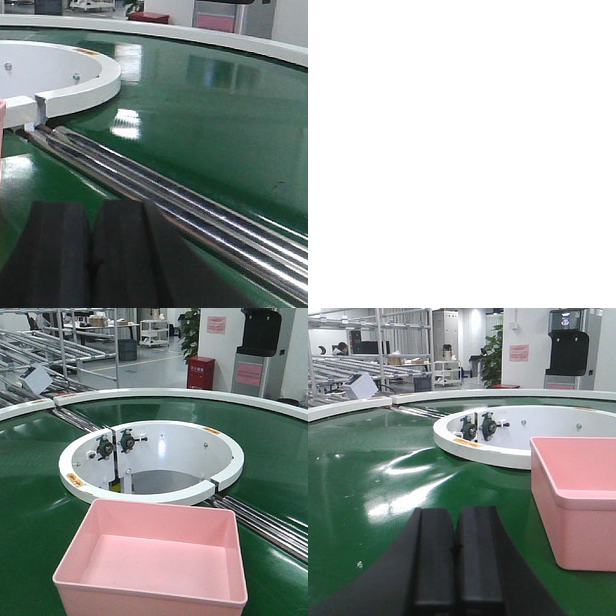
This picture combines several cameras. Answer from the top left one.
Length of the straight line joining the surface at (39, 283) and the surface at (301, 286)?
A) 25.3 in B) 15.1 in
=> B
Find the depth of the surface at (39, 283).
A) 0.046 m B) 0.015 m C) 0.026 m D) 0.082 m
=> D
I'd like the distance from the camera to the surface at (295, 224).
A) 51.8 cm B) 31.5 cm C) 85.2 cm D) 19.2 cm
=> A
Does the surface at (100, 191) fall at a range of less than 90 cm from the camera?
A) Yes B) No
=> A
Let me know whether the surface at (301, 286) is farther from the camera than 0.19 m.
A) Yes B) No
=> A
